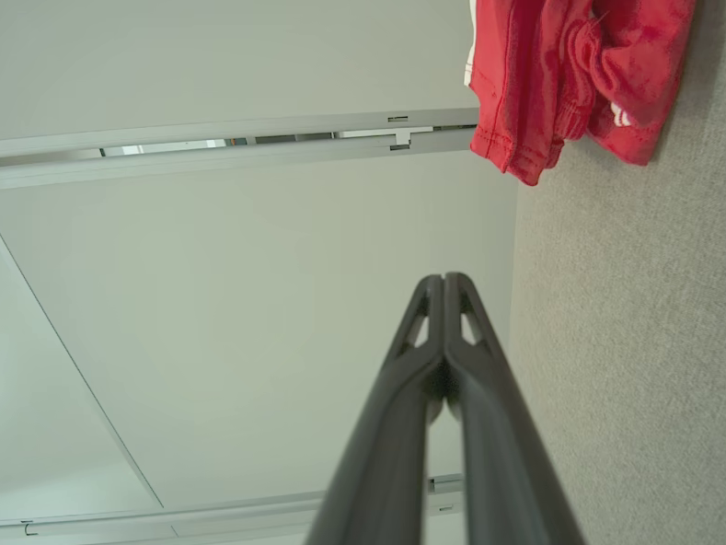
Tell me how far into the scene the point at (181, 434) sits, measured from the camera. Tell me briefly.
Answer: 92.6 cm from the camera.
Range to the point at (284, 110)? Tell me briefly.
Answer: Roughly 60.9 cm.
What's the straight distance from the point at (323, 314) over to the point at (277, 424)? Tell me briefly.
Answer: Around 27.1 cm, point to point.
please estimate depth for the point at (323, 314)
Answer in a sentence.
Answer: I'd estimate 77.0 cm.
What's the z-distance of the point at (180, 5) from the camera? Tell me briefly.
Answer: 55.6 cm from the camera.
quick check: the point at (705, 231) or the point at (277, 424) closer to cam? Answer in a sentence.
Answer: I'd say the point at (705, 231).
